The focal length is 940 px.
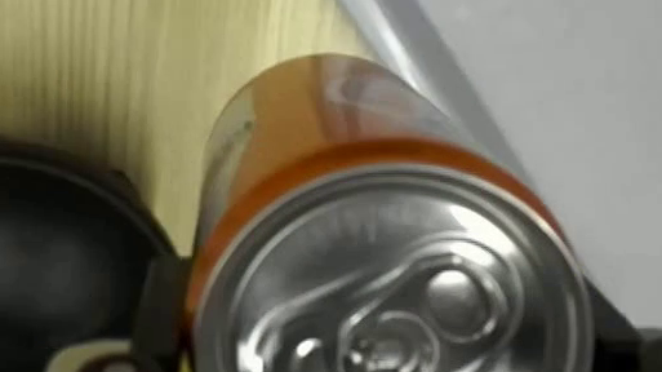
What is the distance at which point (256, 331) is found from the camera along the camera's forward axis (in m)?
0.140

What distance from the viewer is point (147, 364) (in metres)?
0.120

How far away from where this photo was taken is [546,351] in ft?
0.469

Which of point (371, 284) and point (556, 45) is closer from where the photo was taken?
point (371, 284)

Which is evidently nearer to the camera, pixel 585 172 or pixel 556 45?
pixel 556 45

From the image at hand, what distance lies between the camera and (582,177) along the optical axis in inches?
14.27

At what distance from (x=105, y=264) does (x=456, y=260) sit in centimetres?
22.1

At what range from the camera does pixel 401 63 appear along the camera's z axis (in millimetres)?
317

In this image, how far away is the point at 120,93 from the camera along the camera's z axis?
327mm

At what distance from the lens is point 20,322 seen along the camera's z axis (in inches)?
13.50

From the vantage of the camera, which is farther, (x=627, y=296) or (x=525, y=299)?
(x=627, y=296)

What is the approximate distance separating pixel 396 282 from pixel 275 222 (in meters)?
0.020

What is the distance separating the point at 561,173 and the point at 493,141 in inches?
1.26

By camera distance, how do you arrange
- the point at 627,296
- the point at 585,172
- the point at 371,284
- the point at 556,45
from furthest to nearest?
the point at 627,296 → the point at 585,172 → the point at 556,45 → the point at 371,284

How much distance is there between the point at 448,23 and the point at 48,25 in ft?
0.446

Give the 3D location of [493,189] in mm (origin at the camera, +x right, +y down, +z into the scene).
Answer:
(23, 1, 140)

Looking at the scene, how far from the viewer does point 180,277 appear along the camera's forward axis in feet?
0.509

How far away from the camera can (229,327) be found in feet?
0.458

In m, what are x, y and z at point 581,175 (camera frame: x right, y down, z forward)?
(0.089, -0.004, 0.362)

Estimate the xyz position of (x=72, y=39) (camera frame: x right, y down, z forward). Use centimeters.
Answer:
(-8.9, -5.1, 31.6)

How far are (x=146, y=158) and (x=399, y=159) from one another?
21.3 centimetres

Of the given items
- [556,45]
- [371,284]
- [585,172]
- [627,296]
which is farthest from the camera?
[627,296]

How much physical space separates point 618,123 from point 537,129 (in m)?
0.028
